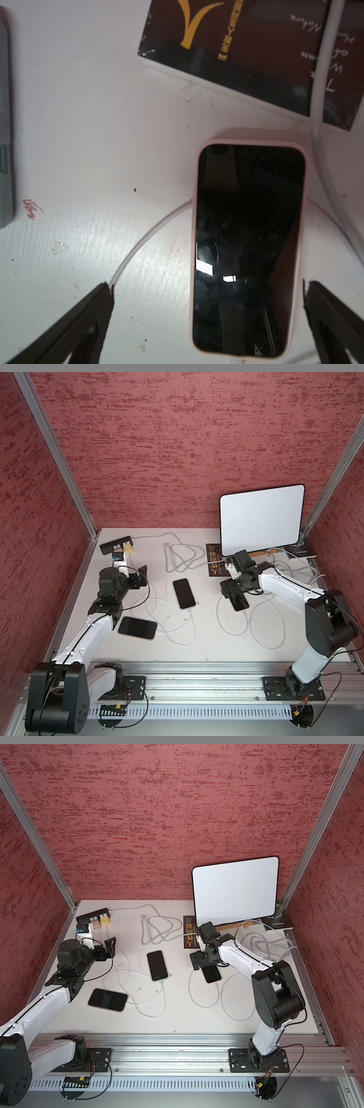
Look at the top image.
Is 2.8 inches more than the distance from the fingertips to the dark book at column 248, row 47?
No
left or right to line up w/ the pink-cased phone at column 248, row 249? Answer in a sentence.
To bring the tool in line with the pink-cased phone at column 248, row 249, nudge it right.
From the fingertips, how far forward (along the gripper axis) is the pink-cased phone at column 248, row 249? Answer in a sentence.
The forward distance from the fingertips along the tool axis to the pink-cased phone at column 248, row 249 is 0.043 metres.
